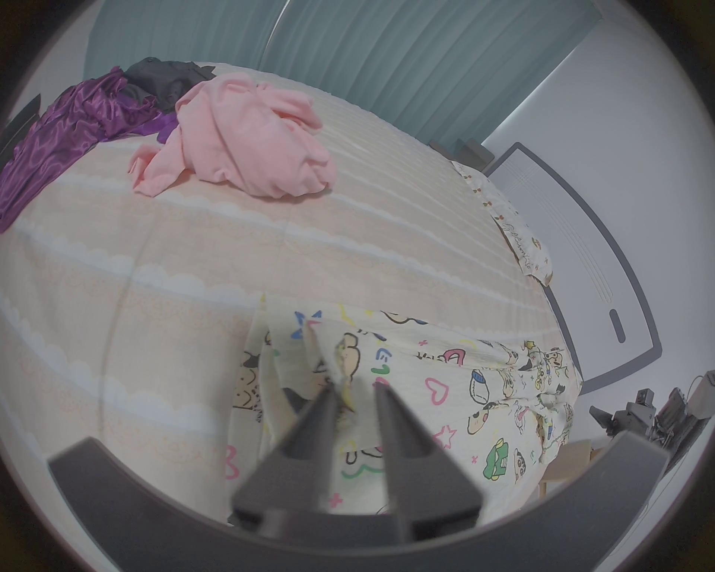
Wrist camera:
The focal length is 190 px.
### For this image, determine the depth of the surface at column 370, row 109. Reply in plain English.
The depth is 39.5 in.

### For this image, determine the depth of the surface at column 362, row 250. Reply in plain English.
The depth is 7.6 in.

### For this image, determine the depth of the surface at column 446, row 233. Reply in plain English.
The depth is 12.9 in.

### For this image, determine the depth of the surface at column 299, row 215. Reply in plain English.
The depth is 7.0 in.

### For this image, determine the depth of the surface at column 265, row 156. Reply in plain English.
The depth is 5.3 in.

